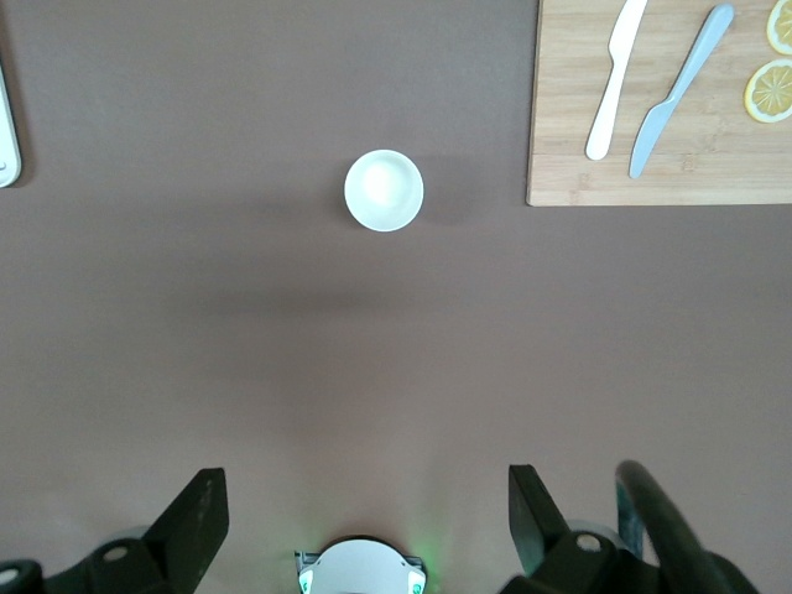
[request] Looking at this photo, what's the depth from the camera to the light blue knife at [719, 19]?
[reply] About 461 mm.
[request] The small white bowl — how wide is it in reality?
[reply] About 75 mm.
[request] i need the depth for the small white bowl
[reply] About 473 mm.
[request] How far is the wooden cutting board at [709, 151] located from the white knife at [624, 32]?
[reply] About 156 mm.
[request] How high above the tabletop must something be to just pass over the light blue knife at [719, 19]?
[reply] About 18 mm.
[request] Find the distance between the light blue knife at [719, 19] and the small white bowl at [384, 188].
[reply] About 364 mm.
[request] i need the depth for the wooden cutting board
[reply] About 506 mm.
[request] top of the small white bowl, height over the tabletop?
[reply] About 74 mm.
